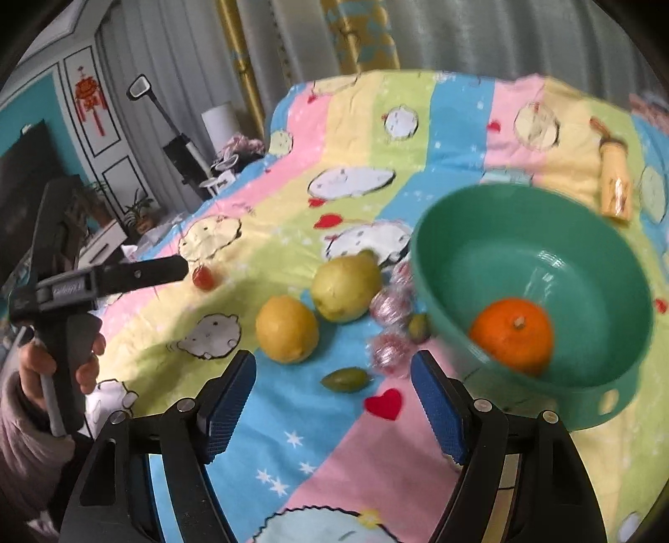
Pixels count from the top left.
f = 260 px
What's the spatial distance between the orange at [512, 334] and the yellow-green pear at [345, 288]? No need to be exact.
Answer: about 0.13 metres
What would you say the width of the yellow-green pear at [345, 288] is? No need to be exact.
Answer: about 0.06 metres
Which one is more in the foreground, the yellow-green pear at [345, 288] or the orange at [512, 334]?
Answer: the orange
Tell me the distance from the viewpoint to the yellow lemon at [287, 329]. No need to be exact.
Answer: about 0.19 metres
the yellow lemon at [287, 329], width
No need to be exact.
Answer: about 0.05 metres
